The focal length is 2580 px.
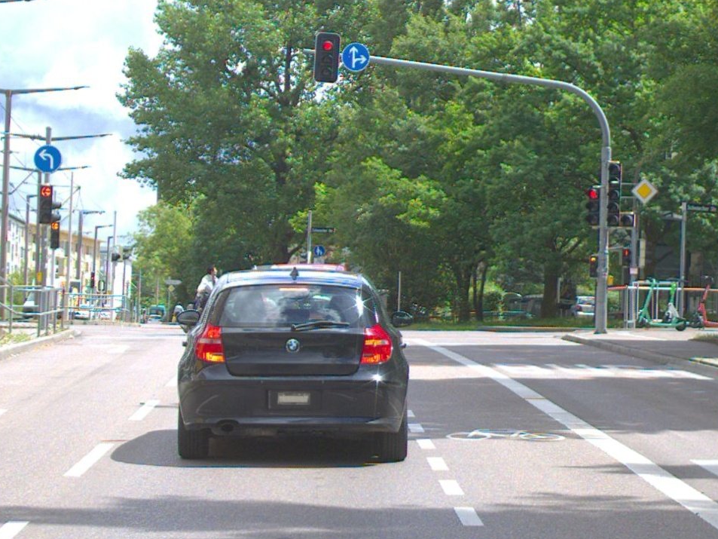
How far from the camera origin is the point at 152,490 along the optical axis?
16.8m

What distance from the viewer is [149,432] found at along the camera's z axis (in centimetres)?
2193

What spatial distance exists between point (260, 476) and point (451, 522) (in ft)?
10.5

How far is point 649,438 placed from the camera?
2214 cm

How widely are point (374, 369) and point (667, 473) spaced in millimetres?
2237

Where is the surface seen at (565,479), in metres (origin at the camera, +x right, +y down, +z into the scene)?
(1.43, 1.45, 17.84)

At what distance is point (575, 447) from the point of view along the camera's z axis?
20863mm

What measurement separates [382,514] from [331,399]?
10.2 ft

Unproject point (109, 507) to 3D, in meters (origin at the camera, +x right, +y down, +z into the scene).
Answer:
(-1.51, 1.43, 15.61)

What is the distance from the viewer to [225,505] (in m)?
15.7

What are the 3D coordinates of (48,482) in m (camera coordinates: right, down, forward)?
(-2.05, 1.40, 17.11)

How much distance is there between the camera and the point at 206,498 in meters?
16.3

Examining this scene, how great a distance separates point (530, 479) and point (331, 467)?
1673 mm

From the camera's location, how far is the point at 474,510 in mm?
15676

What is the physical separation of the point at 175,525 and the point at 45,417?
9.37m

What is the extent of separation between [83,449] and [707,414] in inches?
310

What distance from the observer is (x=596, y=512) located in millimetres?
15706

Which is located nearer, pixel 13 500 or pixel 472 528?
pixel 472 528

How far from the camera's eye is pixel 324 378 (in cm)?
1830
